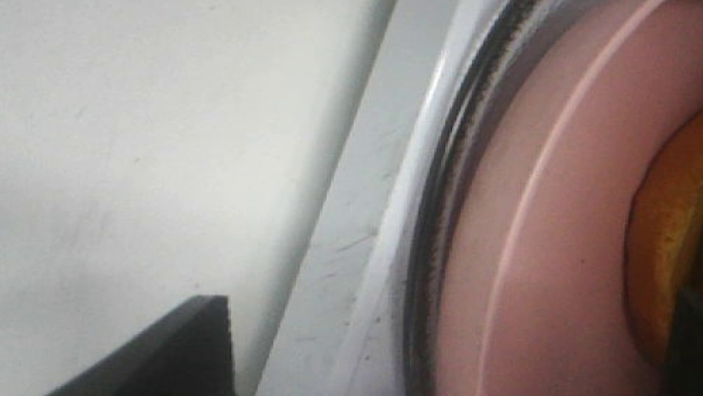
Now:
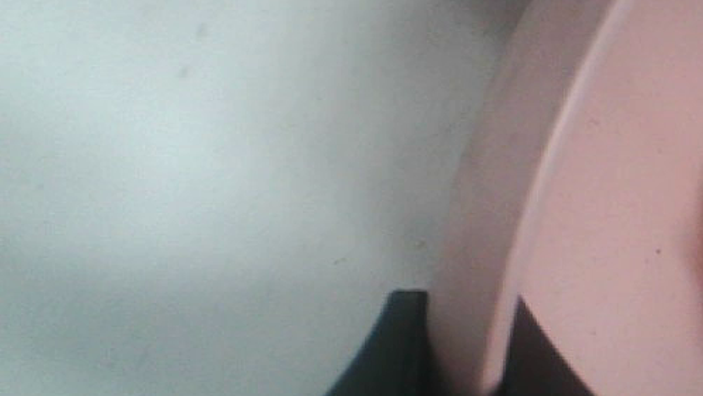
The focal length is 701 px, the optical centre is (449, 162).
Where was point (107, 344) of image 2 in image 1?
out of view
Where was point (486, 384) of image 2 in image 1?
moved
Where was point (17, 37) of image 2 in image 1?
out of view
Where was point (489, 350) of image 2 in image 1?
moved
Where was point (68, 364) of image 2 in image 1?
out of view
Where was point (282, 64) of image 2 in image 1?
out of view
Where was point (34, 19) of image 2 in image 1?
out of view
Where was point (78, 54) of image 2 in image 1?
out of view
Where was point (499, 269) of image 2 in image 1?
moved
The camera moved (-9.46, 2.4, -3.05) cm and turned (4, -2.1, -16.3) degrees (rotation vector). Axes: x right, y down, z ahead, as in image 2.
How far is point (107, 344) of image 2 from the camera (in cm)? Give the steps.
Same point in image 1: out of view, so can't triangulate
Depth ≈ 16.9 cm
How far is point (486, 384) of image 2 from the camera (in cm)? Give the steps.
Same point in image 1: it moved, so can't triangulate
Depth ≈ 8.9 cm
